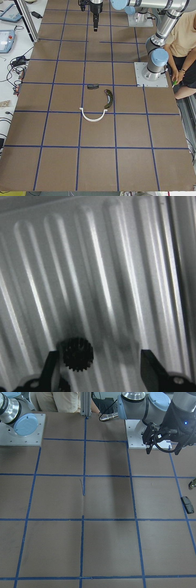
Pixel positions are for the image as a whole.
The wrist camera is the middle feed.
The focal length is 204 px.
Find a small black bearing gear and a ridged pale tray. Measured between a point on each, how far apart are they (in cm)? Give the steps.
Small black bearing gear: at (77, 354), depth ≈ 14.5 cm
Ridged pale tray: at (119, 268), depth ≈ 14.3 cm
Difference across the image ≈ 6.7 cm
Depth difference = 14.5 - 14.3 = 0.2 cm
Straight-line distance = sqrt(difference across the image^2 + depth difference^2) = sqrt(6.7^2 + 0.2^2) = 6.7 cm
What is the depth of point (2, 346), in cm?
15.1
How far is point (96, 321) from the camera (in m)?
0.150
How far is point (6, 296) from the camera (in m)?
0.144
